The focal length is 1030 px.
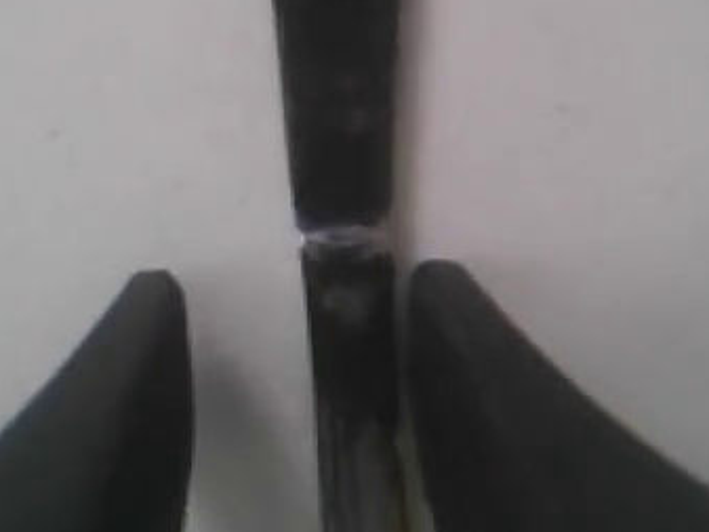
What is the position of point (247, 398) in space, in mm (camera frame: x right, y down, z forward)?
(-14, 17, 135)

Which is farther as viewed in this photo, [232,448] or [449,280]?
[232,448]

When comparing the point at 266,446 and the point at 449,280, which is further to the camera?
the point at 266,446

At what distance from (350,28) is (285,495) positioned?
6.2cm

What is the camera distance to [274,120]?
0.12 m

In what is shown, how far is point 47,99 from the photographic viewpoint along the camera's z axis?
125 millimetres

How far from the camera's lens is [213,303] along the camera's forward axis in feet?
0.43

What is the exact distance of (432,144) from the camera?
125mm

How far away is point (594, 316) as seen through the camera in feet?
0.43

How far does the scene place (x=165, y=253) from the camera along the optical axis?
13.0 centimetres

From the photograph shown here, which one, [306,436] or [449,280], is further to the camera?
[306,436]

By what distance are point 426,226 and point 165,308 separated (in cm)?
3.4

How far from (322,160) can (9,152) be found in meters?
0.04

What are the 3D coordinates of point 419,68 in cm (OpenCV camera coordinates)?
(0.8, -2.3, 12.2)

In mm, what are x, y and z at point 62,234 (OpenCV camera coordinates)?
(-37, -4, 130)

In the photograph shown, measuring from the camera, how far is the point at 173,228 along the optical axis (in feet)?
0.42

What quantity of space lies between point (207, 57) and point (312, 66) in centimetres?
1.6

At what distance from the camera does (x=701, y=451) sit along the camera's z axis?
0.447ft

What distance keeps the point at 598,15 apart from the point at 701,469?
2.29 inches

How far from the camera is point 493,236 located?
129mm

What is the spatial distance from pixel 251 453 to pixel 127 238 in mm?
32
